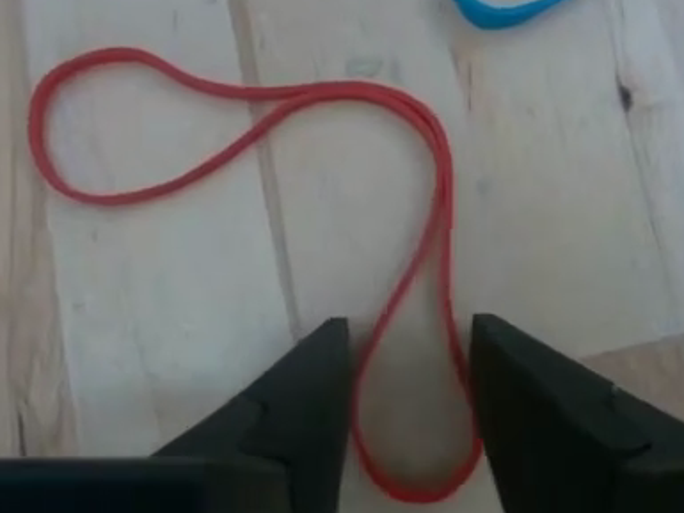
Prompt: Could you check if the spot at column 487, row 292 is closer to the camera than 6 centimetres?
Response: No

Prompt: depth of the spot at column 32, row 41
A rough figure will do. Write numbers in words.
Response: Eleven centimetres

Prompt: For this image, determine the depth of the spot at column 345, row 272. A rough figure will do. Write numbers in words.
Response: Ten centimetres

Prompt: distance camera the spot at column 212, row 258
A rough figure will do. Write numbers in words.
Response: Ten centimetres

